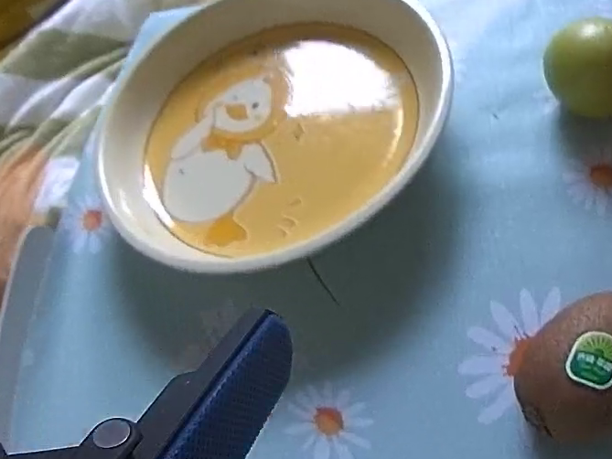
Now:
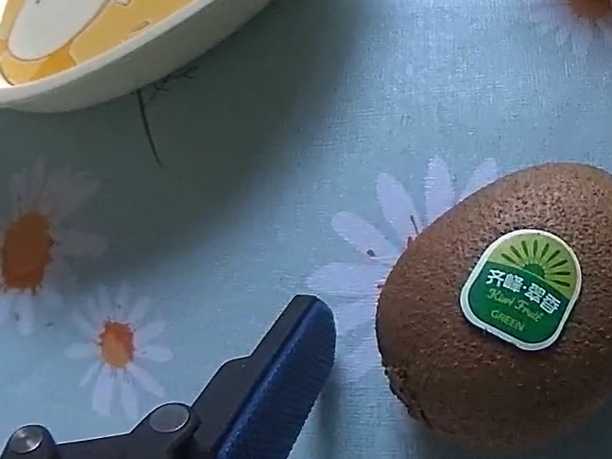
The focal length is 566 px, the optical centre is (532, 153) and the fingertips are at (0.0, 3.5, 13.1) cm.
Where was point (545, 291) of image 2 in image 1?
[605, 361]
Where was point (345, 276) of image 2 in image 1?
[481, 363]
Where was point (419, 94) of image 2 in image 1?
[506, 248]
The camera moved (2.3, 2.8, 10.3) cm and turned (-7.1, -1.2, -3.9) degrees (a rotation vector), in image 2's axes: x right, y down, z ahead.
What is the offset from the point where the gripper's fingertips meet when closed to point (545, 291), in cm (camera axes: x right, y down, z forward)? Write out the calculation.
Match in image 1: (605, 361)
Lens distortion: small
Corrected for the turn = (605, 361) rotated by (7.1, 1.2, 3.9) degrees = (603, 290)
Disparity in x = 603 − 545 = 58 px
Pixels from centre = 603 − 532 = 71 px
Depth = (focal length × move right − pixels from centre × move ahead) / disparity = (566 × 2.3 − 71 × 10.3) / 58 = (1301.8 − 731.3) / 58 = 570.5 / 58 = 9.8 cm
Right of the camera = (x − centre x) × depth / focal length = (545 − 532) × 9.8 / 566 = 0.2 cm
Down from the camera = (y − centre y) × depth / focal length = (291 − 153) × 9.8 / 566 = 2.4 cm
Offset = (right, down, depth) − fingertips = (0.2, 2.4, 9.8) − (0.0, 3.5, 13.1) = (0.2, -1.1, -3.3) cm
Between the fingers? no
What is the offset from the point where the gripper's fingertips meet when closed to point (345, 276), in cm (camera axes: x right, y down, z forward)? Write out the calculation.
Match in image 1: (481, 363)
Lens distortion: significant, but it mostly cancels in the depth
Corrected for the turn = (481, 363) rotated by (7.1, 1.2, 3.9) degrees = (483, 283)
Disparity in x = 483 − 345 = 138 px
Pixels from centre = 483 − 532 = -49 px
Depth = (focal length × move right − pixels from centre × move ahead) / disparity = (566 × 2.3 − (-49) × 10.3) / 138 = (1301.8 − (-504.7)) / 138 = 1806.5 / 138 = 13.1 cm
Right of the camera ≈ -4.6 cm
Down from the camera ≈ 3.0 cm
Offset = (right, down, depth) − fingertips = (-4.6, 3.0, 13.1) − (0.0, 3.5, 13.1) = (-4.6, -0.5, 0.0) cm
Between the fingers? maybe
